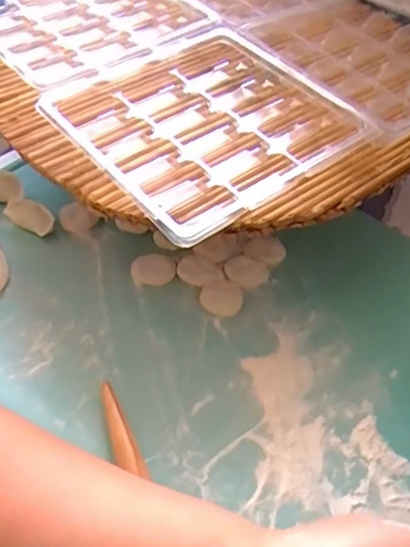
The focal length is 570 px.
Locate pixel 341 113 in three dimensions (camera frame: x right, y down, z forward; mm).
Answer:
(120, -141, 502)

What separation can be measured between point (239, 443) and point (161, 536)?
0.237 m

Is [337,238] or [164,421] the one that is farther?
[337,238]

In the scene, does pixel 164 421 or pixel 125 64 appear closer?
pixel 164 421

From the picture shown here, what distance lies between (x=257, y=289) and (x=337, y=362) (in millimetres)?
99

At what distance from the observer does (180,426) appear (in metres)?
0.443

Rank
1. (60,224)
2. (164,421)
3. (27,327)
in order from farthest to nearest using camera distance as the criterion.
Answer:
1. (60,224)
2. (27,327)
3. (164,421)

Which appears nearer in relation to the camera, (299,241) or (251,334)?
(251,334)

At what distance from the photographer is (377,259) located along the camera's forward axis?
0.587 m

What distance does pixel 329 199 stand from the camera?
44.6 cm

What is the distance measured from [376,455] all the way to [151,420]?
0.176 metres

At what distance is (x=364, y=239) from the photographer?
1.979 ft

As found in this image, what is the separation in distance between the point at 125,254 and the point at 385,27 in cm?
37.0

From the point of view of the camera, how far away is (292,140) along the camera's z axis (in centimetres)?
48.5

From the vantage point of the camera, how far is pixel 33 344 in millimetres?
479

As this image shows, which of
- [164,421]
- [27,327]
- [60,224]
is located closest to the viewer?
[164,421]

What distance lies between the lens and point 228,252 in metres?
0.556

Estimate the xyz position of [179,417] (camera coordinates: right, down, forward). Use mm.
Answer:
(-20, 113, 447)

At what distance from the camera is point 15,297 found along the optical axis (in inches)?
20.34

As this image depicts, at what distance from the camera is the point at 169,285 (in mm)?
534

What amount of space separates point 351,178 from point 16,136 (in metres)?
0.283

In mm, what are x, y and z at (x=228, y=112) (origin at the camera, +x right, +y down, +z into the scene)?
(21, -143, 503)

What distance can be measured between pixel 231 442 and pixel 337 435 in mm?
84
